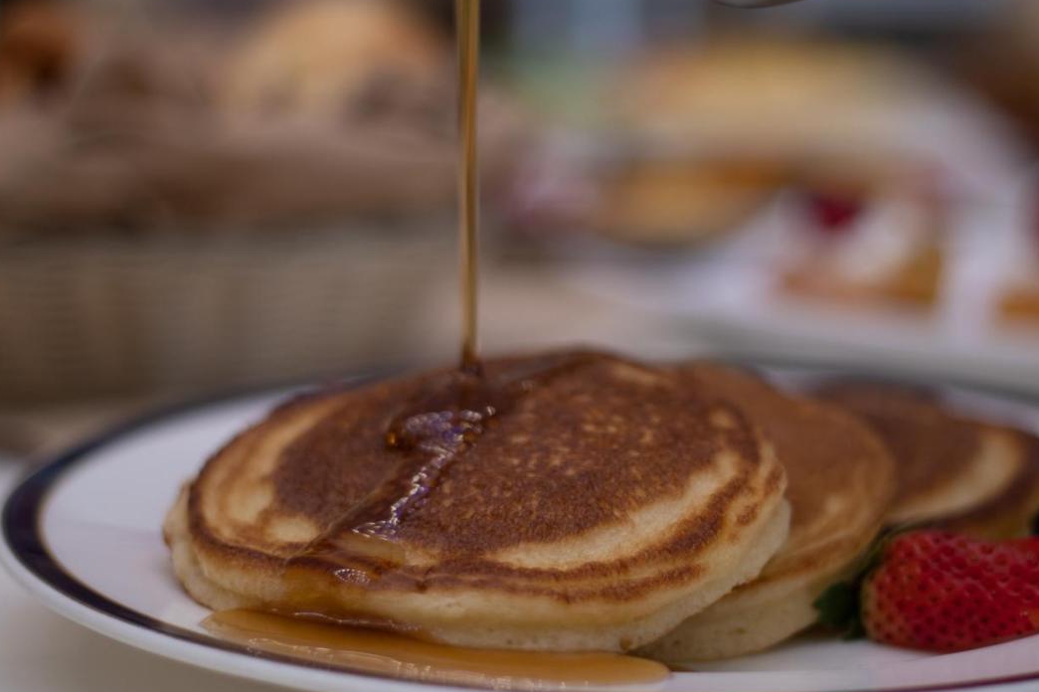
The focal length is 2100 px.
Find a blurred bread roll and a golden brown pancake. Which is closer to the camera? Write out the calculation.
Blurred bread roll: pixel (330, 53), depth ≈ 65.5 cm
Golden brown pancake: pixel (491, 506), depth ≈ 35.0 cm
Depths: 35.0 < 65.5
Answer: golden brown pancake
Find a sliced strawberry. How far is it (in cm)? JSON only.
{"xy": [998, 588], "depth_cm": 35.4}
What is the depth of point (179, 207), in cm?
53.6
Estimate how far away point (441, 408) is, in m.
0.376
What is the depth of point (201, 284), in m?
0.547
